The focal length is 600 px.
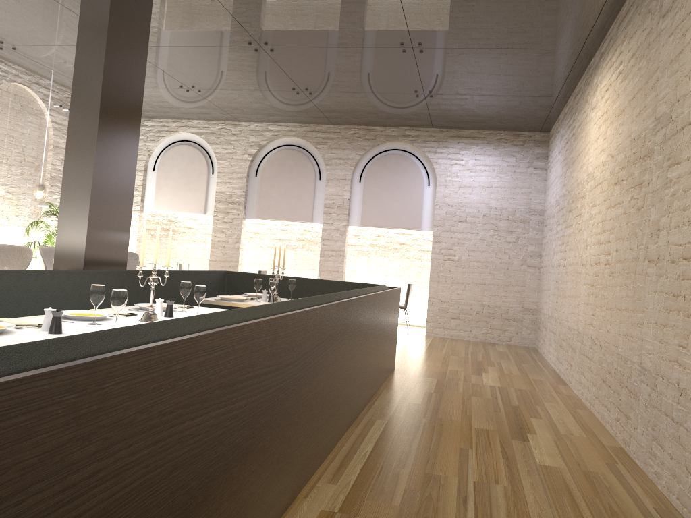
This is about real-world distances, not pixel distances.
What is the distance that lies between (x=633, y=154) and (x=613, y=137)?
33.3 inches

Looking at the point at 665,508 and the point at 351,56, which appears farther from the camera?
the point at 351,56

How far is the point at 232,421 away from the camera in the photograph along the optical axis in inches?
84.5

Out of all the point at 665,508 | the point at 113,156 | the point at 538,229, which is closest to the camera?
the point at 665,508

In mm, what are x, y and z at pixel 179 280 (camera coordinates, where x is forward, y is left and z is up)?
(6325, 1752, -497)

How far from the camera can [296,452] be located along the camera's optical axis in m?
3.04

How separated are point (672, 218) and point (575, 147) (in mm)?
4257

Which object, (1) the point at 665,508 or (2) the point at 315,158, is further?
(2) the point at 315,158

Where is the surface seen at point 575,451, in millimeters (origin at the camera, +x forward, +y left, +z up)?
(4356, -1679, -1586)

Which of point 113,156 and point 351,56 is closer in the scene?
point 113,156

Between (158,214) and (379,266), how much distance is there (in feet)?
17.4

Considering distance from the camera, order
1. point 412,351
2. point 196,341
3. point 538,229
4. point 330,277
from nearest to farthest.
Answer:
point 196,341, point 412,351, point 538,229, point 330,277

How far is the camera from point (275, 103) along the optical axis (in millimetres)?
10329

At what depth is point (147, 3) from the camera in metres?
6.16

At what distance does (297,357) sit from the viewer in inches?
116

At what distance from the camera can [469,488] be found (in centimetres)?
343

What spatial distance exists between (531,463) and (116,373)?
133 inches

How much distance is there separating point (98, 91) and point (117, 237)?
55.7 inches

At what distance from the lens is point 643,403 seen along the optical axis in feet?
13.6

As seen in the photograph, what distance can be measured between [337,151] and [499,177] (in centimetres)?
307

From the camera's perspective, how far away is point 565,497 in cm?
342

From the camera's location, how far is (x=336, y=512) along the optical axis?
2964mm

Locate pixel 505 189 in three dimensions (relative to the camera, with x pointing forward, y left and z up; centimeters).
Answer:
(1088, -290, 81)
